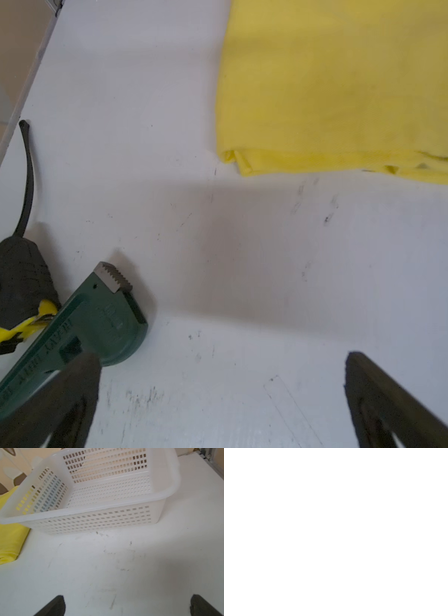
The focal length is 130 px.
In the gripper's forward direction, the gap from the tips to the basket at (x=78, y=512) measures 14.6 cm.
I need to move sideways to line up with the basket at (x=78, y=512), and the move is 8.1 cm left.
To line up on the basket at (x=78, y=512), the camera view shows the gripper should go up.
